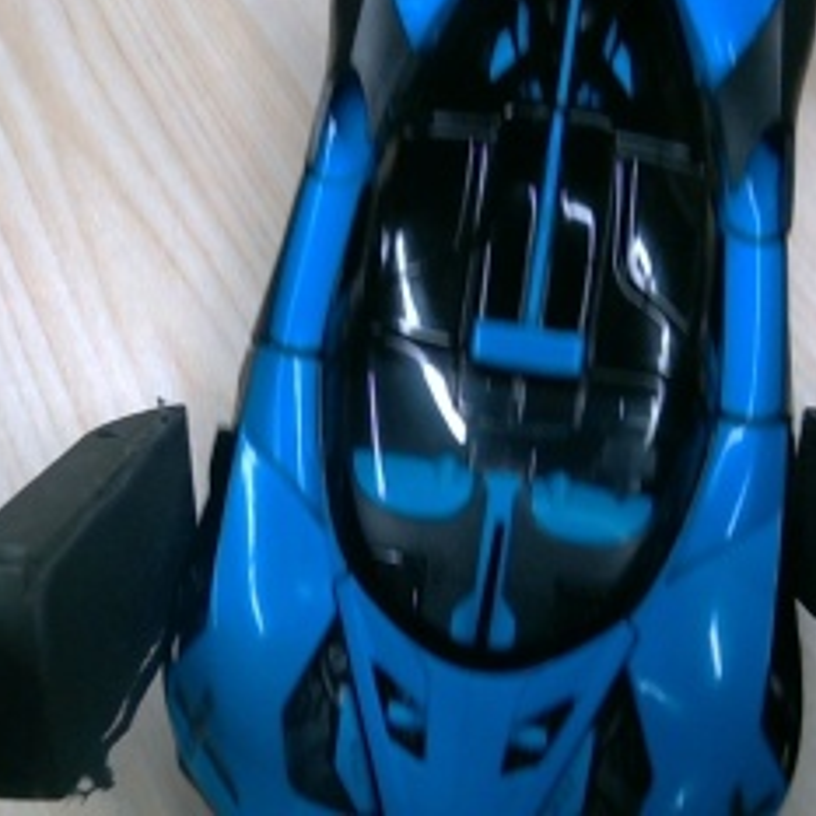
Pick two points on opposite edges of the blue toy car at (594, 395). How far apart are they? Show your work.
Real span ≈ 5.5 cm
Endpoints: (244, 386), (787, 401)
Apparent span = √((787 − 244)² + (401 − 386)²) = 543 px
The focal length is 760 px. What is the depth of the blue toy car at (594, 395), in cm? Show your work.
Depth = focal length × real span ÷ apparent span = 760 × 5.5 ÷ 543 = 7.7 cm
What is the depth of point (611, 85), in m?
0.08
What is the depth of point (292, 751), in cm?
7.1
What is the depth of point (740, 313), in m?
0.08
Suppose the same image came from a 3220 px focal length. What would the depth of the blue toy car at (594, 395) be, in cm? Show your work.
Depth = focal length × real span ÷ apparent span = 3220 × 5.5 ÷ 543 = 32.6 cm
